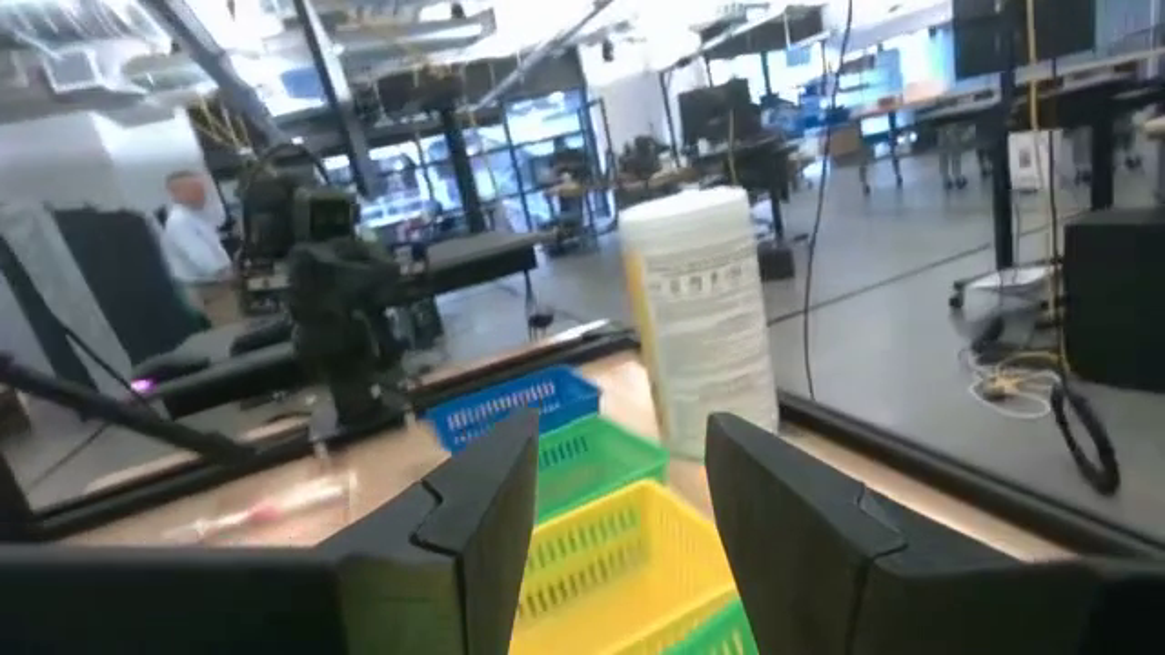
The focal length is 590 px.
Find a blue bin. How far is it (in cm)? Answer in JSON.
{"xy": [552, 390], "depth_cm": 63.5}
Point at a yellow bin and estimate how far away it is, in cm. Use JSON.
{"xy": [628, 574], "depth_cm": 36.4}
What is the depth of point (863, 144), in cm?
553.2
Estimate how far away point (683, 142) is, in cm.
488.1
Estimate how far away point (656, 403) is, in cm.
51.8
